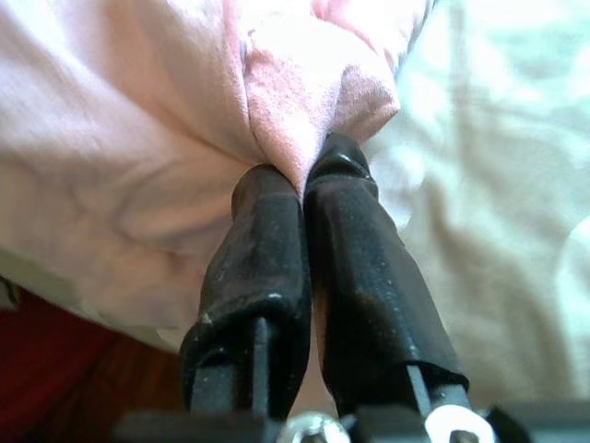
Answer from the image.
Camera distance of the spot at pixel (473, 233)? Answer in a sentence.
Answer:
I'd say 5.6 inches.
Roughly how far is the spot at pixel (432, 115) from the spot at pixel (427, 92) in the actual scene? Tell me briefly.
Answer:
Estimated: 0.4 inches.
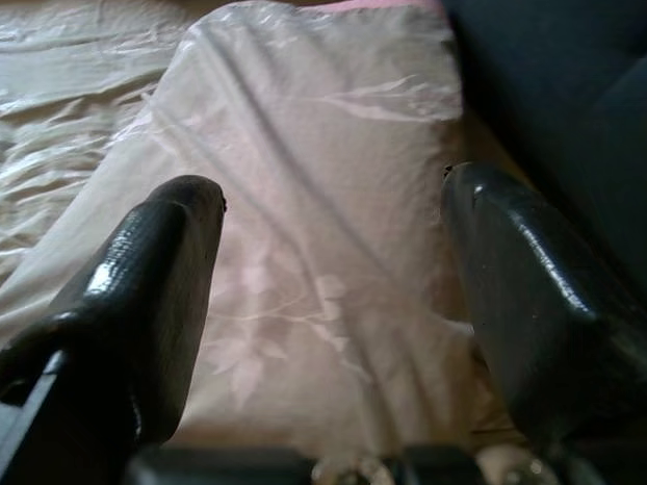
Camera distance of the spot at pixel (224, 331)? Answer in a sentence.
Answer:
I'd say 10.0 inches.
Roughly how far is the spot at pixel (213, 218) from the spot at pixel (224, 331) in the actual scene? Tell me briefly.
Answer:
Estimated: 6.9 inches.
